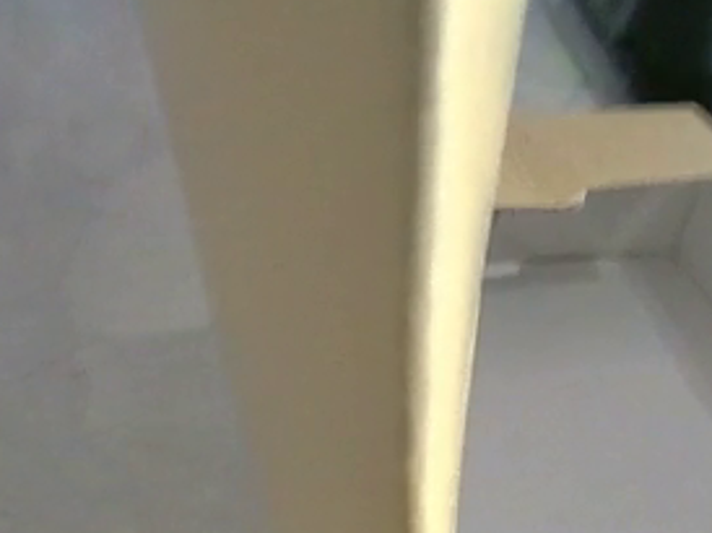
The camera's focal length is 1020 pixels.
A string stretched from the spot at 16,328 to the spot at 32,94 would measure 14.5 cm.
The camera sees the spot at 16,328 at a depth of 34.3 cm.
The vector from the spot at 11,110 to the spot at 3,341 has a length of 13.8 cm.
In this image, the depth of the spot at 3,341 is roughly 33.7 cm.
